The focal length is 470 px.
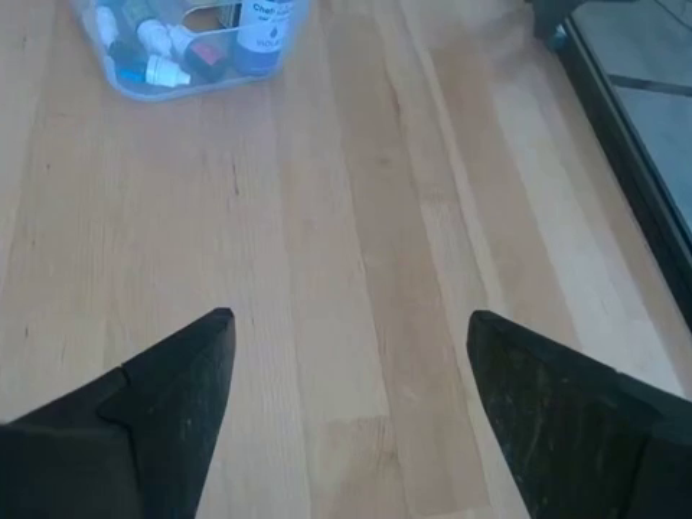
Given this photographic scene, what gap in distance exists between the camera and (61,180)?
0.24 meters

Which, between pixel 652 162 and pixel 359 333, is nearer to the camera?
pixel 359 333

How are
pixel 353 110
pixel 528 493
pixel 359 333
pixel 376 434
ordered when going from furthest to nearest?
pixel 353 110 > pixel 359 333 > pixel 376 434 > pixel 528 493

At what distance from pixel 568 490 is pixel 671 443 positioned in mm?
22

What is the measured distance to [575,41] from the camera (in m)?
0.45

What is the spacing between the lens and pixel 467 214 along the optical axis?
33.0 cm

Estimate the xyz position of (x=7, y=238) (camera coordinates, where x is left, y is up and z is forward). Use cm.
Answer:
(16.8, 1.0, 21.6)

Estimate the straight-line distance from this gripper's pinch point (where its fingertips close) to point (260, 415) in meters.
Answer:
0.13

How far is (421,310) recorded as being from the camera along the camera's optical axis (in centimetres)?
28.1

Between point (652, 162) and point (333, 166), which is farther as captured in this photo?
point (652, 162)

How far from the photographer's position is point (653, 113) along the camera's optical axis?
2186mm

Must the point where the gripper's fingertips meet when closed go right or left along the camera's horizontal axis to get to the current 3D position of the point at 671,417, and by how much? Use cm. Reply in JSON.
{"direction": "right", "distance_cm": 4.2}

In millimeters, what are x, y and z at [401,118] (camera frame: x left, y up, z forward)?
(-40, 104, 350)

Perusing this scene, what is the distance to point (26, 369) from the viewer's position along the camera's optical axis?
0.639 feet

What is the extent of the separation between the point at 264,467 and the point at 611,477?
17.8 cm

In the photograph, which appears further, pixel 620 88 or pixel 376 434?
pixel 620 88

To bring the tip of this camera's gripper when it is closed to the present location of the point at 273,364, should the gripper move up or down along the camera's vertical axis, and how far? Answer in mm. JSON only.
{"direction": "down", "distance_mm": 35}

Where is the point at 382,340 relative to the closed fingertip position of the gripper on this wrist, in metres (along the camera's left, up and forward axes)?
(-0.019, -0.027, 0.154)

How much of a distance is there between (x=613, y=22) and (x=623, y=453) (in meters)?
3.04

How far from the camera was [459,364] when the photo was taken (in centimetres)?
27.4

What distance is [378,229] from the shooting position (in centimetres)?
29.6

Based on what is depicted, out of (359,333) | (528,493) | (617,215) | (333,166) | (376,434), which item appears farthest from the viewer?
(617,215)

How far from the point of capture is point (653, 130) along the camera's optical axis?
2.12 meters

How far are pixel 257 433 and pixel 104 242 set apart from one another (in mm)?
125

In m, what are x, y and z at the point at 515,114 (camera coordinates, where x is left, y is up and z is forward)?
(-0.140, 0.120, 0.399)

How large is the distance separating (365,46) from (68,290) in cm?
28.6

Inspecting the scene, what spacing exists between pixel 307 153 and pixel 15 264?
179 millimetres
